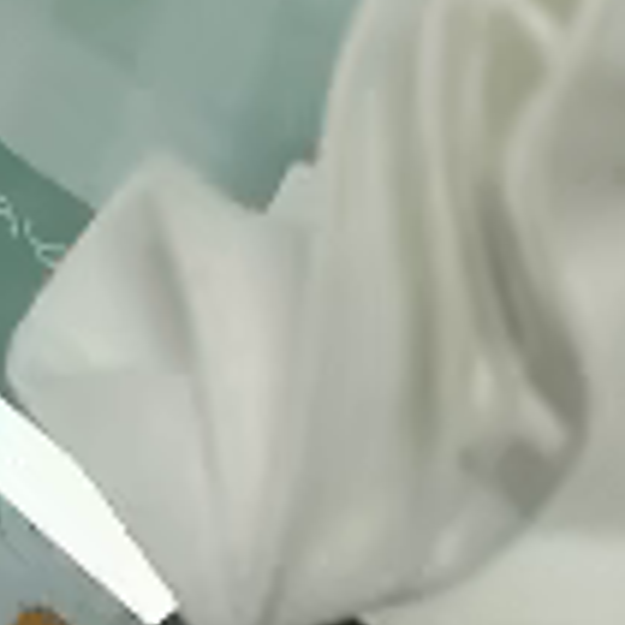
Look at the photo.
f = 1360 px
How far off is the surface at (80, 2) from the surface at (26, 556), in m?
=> 0.170 m
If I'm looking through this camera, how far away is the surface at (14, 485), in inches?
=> 16.6 in
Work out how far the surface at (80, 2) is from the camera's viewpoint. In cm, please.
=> 39.9 cm
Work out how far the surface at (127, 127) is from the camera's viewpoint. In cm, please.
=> 38.8 cm
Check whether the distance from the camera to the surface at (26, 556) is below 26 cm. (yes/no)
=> no
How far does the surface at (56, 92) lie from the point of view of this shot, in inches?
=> 16.0 in
